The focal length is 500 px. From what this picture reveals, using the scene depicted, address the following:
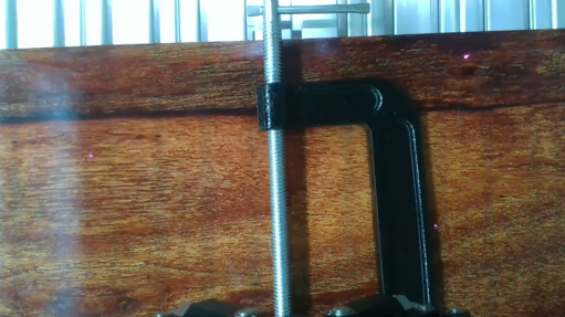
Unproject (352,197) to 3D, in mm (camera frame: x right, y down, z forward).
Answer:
(60, 33, 425)

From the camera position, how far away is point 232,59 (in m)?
0.429

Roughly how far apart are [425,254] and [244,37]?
240 mm

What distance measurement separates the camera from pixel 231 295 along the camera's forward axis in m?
0.427

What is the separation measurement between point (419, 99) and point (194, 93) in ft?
0.632

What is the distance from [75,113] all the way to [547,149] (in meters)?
0.403

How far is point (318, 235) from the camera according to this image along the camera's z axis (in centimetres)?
42.5

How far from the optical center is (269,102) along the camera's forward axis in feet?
1.324

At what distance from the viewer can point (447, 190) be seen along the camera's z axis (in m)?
0.422

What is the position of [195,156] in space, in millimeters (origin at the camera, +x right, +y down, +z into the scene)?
(-74, -2, 428)

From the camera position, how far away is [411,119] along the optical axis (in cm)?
41.6

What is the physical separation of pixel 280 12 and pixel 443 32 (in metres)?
0.142

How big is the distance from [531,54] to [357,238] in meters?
0.217

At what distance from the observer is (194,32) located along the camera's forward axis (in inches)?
17.03

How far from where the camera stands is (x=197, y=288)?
42.7 centimetres

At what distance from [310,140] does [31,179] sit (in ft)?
0.776

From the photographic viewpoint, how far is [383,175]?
1.365 ft

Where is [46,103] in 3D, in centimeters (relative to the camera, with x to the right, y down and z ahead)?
(-19.8, -4.6, 43.1)
